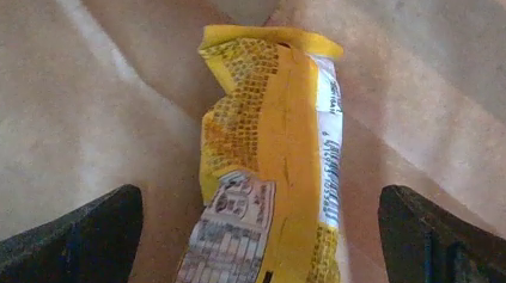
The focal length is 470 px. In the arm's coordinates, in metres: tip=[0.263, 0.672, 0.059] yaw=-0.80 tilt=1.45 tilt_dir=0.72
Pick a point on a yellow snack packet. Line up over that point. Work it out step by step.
Yellow snack packet: pixel (268, 208)
Going straight down, the gripper lands at: (261, 193)
Error right in the image ≈ 0.001 m
Error up in the image ≈ -0.008 m
Image right, in the arm's axes = (cos(yaw), sin(yaw)) = (cos(-0.80), sin(-0.80)) = (0.697, -0.717)
Image up, in the arm's axes = (-sin(yaw), cos(yaw)) = (0.717, 0.697)
Move = error right · image right + error up · image up = 0.001 · (0.697, -0.717) + (-0.008) · (0.717, 0.697) = (-0.005, -0.006) m
New position = tip + move = (0.263, 0.672) + (-0.005, -0.006) = (0.258, 0.666) m
Length of the move = √((-0.005)² + (-0.006)²) = 0.008 m
Lined up to begin with (within 0.02 m)? 0.008 < 0.02, so yes
